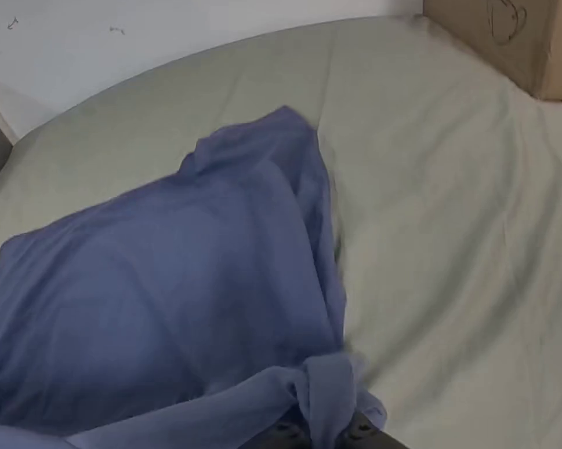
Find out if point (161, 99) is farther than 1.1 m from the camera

no

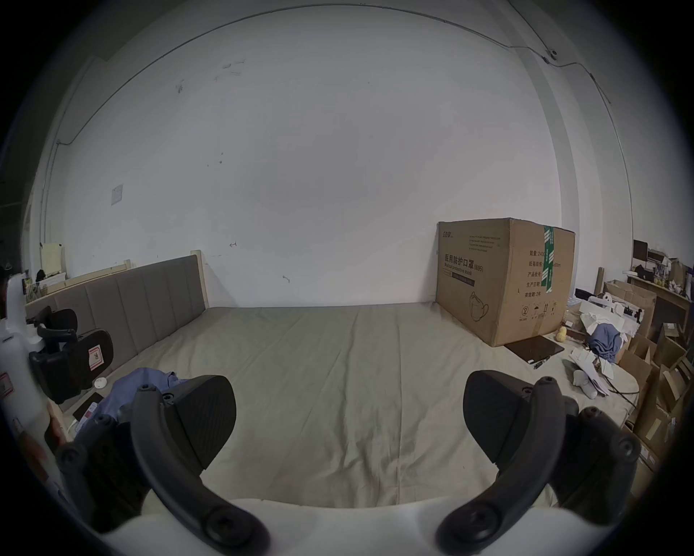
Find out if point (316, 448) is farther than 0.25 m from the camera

yes

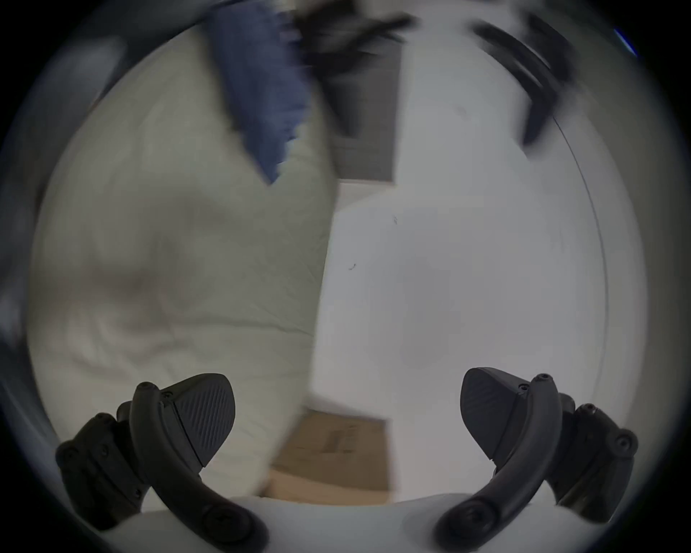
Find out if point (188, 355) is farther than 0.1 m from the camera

yes

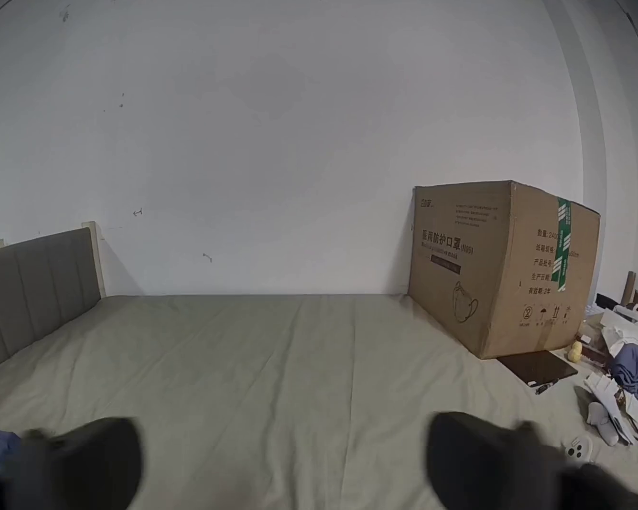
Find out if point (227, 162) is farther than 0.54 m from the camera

yes

